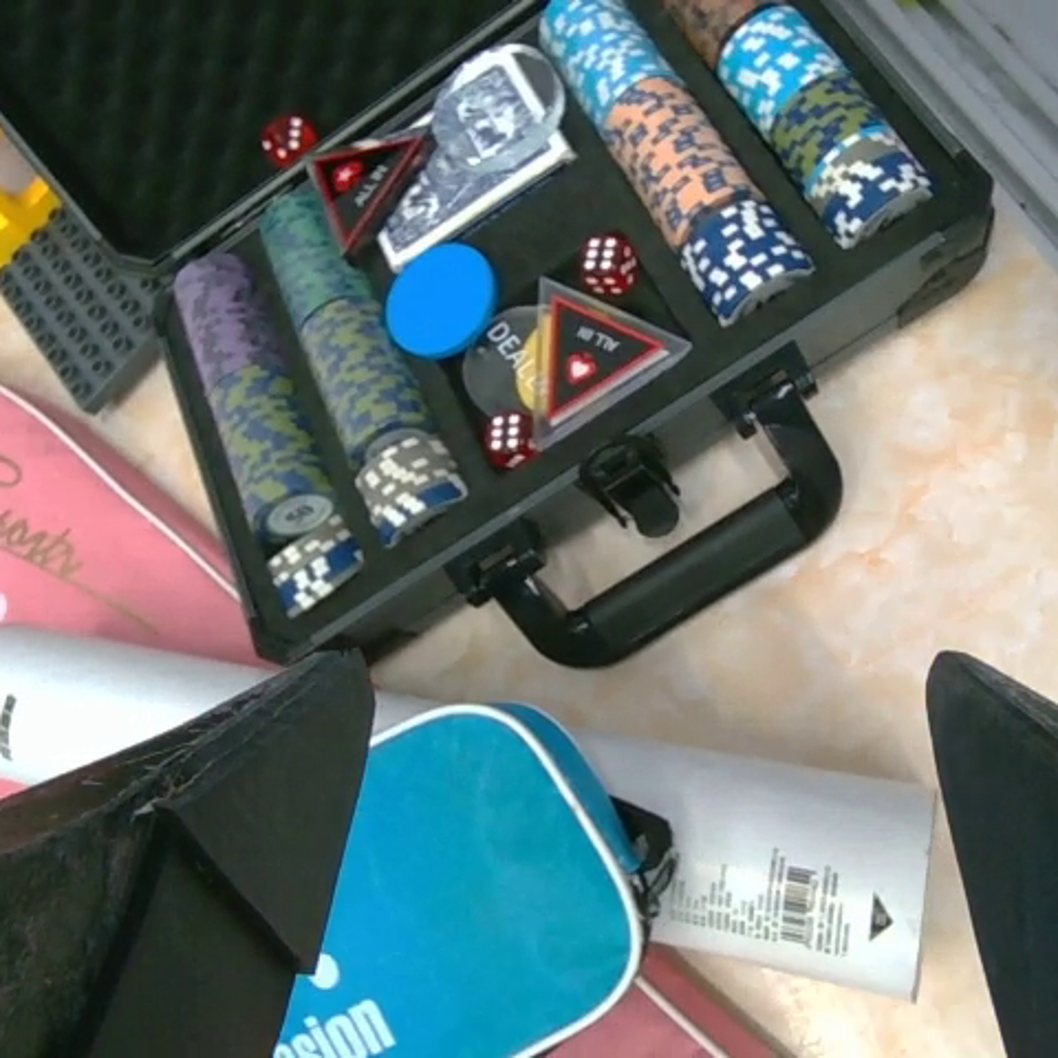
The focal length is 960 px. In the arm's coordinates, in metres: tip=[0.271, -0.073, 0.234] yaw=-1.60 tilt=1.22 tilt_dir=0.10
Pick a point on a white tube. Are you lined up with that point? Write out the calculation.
White tube: pixel (799, 838)
Going straight down, the gripper lands at: (832, 766)
Error right in the image ~ -0.008 m
Error up in the image ~ -0.023 m
Image right, in the arm's axes = (cos(yaw), sin(yaw)) = (cos(-1.60), sin(-1.60)) = (-0.029, -1.000)
Image up, in the arm's axes = (-sin(yaw), cos(yaw)) = (1.000, -0.029)
Move = error right * image right + error up * image up = -0.008 * (-0.029, -1.000) + (-0.023) * (1.000, -0.029) = (-0.023, 0.009) m
New position = tip + move = (0.271, -0.073) + (-0.023, 0.009) = (0.248, -0.064) m
Distance to move = sqrt((-0.023)**2 + 0.009**2) = 0.025 m
Lined up (within 0.02 m)? 0.025 >= 0.02, so no
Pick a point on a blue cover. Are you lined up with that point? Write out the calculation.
Blue cover: pixel (481, 948)
Going straight down, the gripper lands at: (832, 766)
Error right in the image ~ -0.094 m
Error up in the image ~ -0.054 m
Image right, in the arm's axes = (cos(yaw), sin(yaw)) = (cos(-1.60), sin(-1.60)) = (-0.029, -1.000)
Image up, in the arm's axes = (-sin(yaw), cos(yaw)) = (1.000, -0.029)
Move = error right * image right + error up * image up = -0.094 * (-0.029, -1.000) + (-0.054) * (1.000, -0.029) = (-0.051, 0.096) m
New position = tip + move = (0.271, -0.073) + (-0.051, 0.096) = (0.220, 0.023) m
Distance to move = sqrt((-0.051)**2 + 0.096**2) = 0.109 m
Lined up (within 0.02 m)? 0.109 >= 0.02, so no
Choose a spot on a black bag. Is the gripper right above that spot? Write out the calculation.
Black bag: pixel (131, 89)
Going straight down, the gripper lands at: (832, 766)
Error right in the image ~ -0.292 m
Error up in the image ~ 0.303 m
Image right, in the arm's axes = (cos(yaw), sin(yaw)) = (cos(-1.60), sin(-1.60)) = (-0.029, -1.000)
Image up, in the arm's axes = (-sin(yaw), cos(yaw)) = (1.000, -0.029)
Move = error right * image right + error up * image up = -0.292 * (-0.029, -1.000) + 0.303 * (1.000, -0.029) = (0.311, 0.283) m
New position = tip + move = (0.271, -0.073) + (0.311, 0.283) = (0.582, 0.210) m
Distance to move = sqrt(0.311**2 + 0.283**2) = 0.420 m
Lined up (within 0.02 m)? 0.420 >= 0.02, so no
